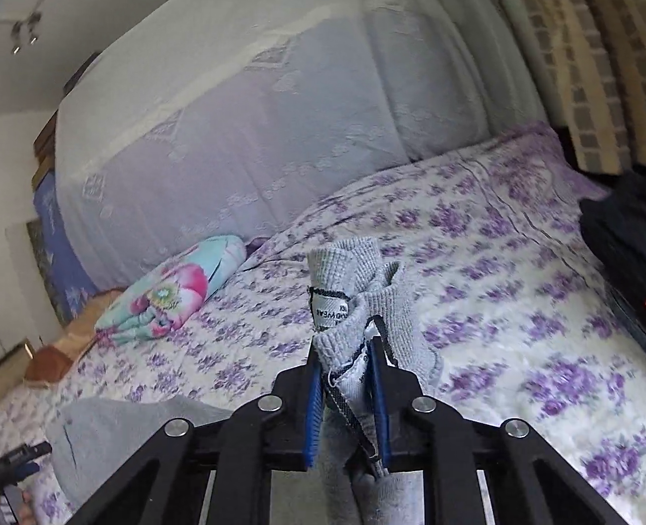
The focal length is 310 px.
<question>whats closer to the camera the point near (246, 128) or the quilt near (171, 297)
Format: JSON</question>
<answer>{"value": "quilt"}</answer>
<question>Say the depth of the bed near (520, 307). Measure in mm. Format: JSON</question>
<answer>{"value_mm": 303}</answer>
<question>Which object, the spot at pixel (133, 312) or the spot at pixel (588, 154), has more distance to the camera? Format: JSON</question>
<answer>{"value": "spot at pixel (133, 312)"}</answer>
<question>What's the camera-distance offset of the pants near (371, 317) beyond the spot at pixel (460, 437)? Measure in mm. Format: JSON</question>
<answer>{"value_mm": 61}</answer>
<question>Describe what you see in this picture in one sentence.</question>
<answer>A black two-jawed gripper holds a bunched grey garment above a bed with a purple-flowered white sheet, with other folded fabrics lying around and a pale cover draped behind.</answer>
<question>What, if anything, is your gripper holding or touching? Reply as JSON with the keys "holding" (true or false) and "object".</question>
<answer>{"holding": true, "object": "grey knit garment"}</answer>
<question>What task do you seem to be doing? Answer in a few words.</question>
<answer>Folding or sorting clothes on a bed</answer>
